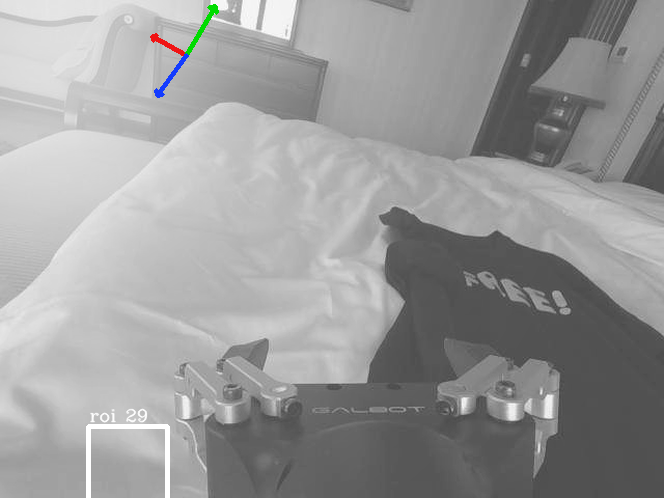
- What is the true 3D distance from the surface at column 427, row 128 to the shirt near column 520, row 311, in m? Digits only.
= 3.42
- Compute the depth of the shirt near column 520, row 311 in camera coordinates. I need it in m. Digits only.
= 0.52
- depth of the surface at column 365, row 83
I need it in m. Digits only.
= 3.42
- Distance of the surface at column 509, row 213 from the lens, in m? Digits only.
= 1.01
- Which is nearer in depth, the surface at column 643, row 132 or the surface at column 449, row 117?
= surface at column 643, row 132
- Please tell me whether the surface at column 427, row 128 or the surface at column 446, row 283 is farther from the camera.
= surface at column 427, row 128
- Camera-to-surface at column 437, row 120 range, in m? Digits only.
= 3.65
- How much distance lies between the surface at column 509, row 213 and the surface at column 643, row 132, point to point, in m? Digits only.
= 1.70
